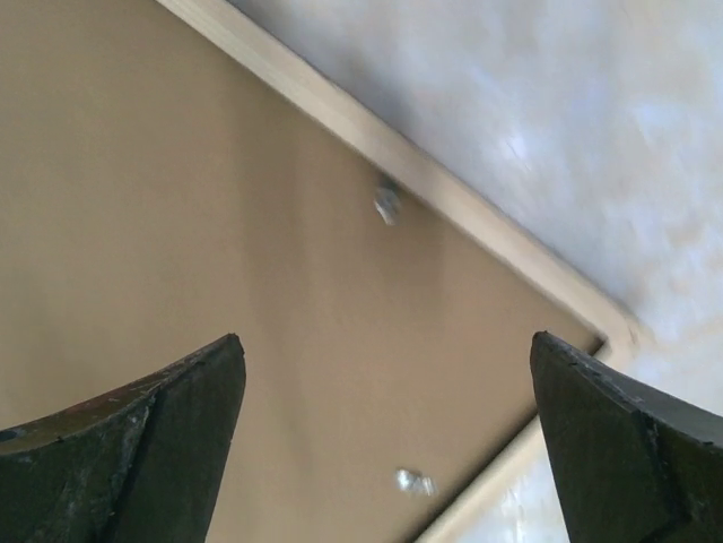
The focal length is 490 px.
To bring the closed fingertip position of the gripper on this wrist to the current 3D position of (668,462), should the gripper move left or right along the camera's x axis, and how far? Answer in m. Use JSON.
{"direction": "right", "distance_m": 0.039}

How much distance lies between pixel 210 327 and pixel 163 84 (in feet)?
0.348

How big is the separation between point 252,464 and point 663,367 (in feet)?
0.727

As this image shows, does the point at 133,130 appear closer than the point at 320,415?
Yes

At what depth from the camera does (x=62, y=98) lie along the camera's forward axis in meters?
0.200

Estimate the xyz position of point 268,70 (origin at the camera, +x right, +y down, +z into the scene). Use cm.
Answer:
(-3.7, -8.0, 19.8)

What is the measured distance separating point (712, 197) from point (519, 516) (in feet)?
0.656

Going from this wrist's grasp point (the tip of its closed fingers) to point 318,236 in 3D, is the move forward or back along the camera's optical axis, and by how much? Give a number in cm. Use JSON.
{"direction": "forward", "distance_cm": 7.2}

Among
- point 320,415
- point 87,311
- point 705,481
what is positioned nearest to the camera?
point 705,481

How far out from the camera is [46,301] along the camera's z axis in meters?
0.228

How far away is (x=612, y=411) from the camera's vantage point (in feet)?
0.290

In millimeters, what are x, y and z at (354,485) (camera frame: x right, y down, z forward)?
(-4, 117, 267)

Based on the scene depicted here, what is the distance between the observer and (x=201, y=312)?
230 mm

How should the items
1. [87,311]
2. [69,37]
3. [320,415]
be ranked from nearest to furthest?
1. [69,37]
2. [87,311]
3. [320,415]

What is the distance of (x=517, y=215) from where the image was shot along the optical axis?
21.6 centimetres

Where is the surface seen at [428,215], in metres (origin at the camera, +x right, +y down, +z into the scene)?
(0.030, -0.025, 0.217)

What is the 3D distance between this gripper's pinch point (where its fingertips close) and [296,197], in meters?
0.092

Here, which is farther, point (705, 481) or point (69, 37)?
point (69, 37)

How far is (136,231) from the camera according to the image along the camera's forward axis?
0.217 metres

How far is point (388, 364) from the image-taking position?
0.242 meters

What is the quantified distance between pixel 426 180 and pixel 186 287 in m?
0.117

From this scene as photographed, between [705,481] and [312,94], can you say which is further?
[312,94]

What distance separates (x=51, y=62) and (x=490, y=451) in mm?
268

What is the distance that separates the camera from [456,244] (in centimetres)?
22.1

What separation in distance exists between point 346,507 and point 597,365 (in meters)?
0.206

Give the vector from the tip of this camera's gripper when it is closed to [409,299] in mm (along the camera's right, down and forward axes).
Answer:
(15, -8, 82)

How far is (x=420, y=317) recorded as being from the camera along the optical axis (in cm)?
23.3
